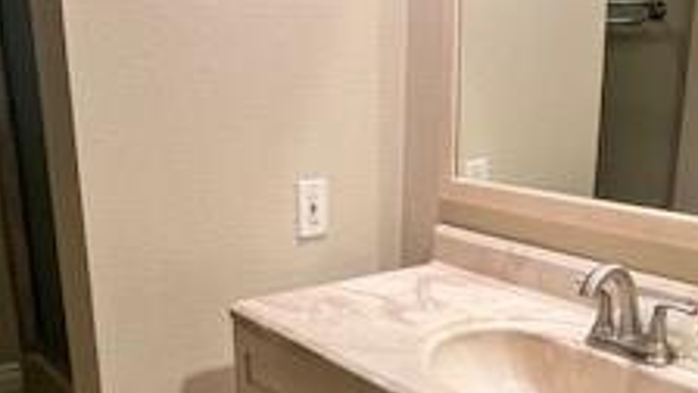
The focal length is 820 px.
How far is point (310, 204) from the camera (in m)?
1.763
